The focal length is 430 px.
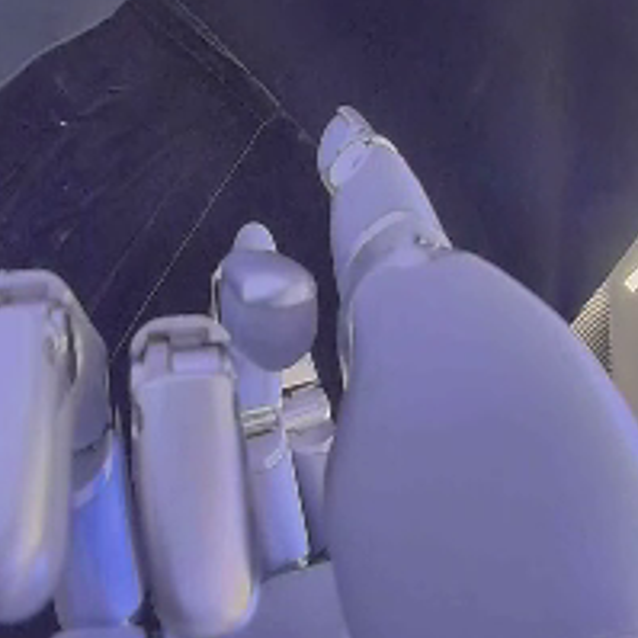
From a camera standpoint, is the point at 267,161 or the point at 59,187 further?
the point at 267,161

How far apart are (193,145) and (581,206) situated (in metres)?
1.082

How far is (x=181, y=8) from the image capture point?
88.2cm

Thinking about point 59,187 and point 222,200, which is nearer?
point 59,187

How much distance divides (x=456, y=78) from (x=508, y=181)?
0.955ft

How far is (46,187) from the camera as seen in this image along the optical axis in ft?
2.360

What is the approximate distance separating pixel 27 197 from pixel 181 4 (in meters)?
0.489

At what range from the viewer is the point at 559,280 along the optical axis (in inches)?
50.32

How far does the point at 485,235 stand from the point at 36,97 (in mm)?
1170

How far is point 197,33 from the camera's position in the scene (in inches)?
35.51

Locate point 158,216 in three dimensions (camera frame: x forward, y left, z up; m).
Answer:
(0.829, 0.321, 0.159)

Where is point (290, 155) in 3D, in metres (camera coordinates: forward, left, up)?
(1.006, 0.073, 0.310)

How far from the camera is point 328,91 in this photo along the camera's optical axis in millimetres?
1023

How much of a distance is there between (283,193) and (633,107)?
3.198 ft

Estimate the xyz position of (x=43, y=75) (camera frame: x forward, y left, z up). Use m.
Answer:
(0.705, 0.546, 0.365)

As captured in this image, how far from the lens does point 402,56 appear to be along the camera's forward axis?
964 mm

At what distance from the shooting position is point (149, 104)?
83.1 cm

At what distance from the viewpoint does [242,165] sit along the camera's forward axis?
93.6cm

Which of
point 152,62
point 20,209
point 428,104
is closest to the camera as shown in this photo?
point 20,209

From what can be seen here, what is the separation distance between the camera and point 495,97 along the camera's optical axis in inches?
38.98

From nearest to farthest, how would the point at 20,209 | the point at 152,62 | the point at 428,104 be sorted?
the point at 20,209
the point at 152,62
the point at 428,104

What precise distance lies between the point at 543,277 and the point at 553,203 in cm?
22.4

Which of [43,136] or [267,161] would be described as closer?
[43,136]
